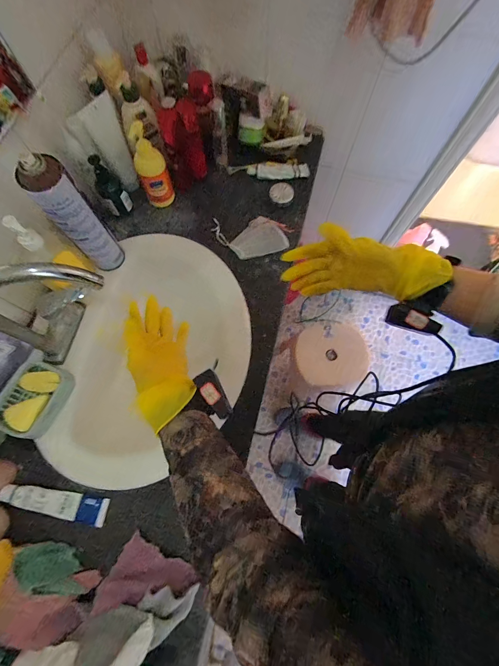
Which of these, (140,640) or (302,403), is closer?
(140,640)

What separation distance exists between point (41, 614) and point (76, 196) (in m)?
0.607

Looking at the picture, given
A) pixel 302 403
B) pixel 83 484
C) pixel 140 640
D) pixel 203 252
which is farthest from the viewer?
pixel 302 403

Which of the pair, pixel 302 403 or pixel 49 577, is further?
pixel 302 403

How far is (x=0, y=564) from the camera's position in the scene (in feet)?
1.428

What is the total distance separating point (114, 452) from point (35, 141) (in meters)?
0.559

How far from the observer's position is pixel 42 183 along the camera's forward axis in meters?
0.405

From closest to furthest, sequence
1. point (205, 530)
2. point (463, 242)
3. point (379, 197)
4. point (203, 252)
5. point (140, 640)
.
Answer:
point (205, 530)
point (140, 640)
point (203, 252)
point (379, 197)
point (463, 242)

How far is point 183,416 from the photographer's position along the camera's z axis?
36.1 centimetres

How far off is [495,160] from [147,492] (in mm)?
1351

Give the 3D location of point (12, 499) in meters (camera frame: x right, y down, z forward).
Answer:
(-0.391, 0.275, 0.485)

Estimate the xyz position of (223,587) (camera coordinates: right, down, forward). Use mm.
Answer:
(-21, 213, 247)

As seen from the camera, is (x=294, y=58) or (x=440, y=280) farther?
(x=294, y=58)

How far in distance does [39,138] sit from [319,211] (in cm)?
89.9

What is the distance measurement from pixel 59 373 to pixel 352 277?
0.523m

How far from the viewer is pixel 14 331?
44.2 cm

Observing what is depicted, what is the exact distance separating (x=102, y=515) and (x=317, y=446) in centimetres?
88.6

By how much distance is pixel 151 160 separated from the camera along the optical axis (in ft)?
1.945

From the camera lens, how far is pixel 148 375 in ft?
1.287

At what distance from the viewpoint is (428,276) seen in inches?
14.69

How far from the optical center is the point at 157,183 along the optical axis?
0.631 m

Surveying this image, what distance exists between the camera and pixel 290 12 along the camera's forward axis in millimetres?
594

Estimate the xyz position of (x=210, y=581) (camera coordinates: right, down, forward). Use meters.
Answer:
(-0.035, 0.220, 0.261)
